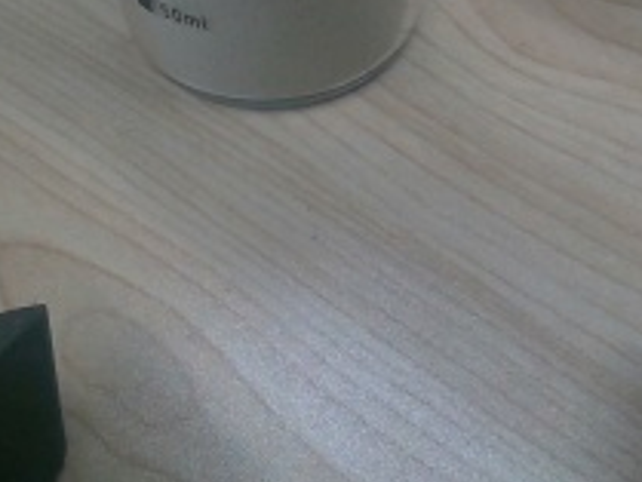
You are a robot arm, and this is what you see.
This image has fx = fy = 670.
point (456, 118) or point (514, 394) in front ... point (514, 394)
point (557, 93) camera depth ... 118 mm
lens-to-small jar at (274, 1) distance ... 96 mm
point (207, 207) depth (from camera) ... 106 mm
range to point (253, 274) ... 100 mm
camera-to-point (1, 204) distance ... 108 mm
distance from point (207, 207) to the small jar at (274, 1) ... 32 mm
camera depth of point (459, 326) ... 95 mm
